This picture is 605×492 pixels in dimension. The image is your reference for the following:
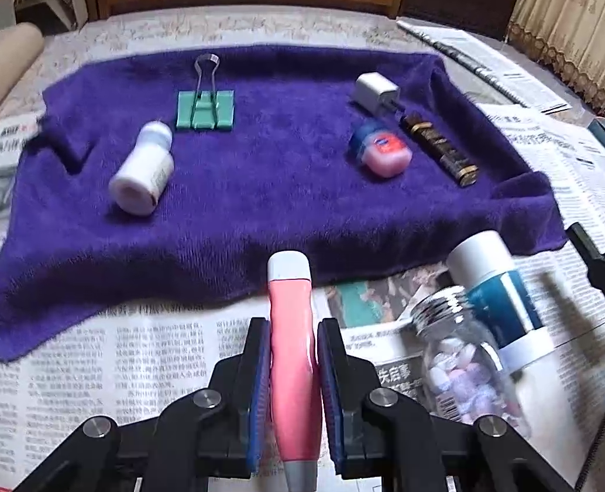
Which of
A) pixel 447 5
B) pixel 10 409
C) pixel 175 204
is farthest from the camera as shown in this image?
pixel 447 5

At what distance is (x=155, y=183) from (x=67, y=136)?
0.08 m

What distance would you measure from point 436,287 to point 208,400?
0.15 m

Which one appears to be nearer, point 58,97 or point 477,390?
point 477,390

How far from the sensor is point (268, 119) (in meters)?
0.26

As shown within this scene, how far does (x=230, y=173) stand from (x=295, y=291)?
120 millimetres

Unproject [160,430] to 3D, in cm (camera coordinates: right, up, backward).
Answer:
(-2.9, -3.8, -6.3)

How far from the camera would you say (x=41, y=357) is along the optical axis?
136mm

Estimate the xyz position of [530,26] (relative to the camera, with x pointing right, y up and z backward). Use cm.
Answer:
(172.0, 161.3, -190.3)

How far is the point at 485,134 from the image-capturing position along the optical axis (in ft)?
0.85

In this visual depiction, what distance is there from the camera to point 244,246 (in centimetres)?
15.2

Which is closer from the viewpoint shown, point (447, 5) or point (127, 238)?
point (127, 238)

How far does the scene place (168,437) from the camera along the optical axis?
61mm

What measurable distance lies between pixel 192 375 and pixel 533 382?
0.18 meters

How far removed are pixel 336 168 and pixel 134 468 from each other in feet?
0.69

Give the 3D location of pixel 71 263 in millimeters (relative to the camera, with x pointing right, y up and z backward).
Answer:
(-101, -8, -134)

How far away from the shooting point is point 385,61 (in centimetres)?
31.0

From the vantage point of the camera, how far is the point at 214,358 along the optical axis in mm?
154

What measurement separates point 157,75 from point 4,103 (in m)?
0.19

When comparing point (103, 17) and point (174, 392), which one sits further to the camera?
point (103, 17)

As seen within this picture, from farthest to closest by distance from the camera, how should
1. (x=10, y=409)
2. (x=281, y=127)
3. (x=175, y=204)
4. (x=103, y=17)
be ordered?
(x=103, y=17) → (x=281, y=127) → (x=175, y=204) → (x=10, y=409)

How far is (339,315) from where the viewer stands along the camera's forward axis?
0.577 feet

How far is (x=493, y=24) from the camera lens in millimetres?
2068
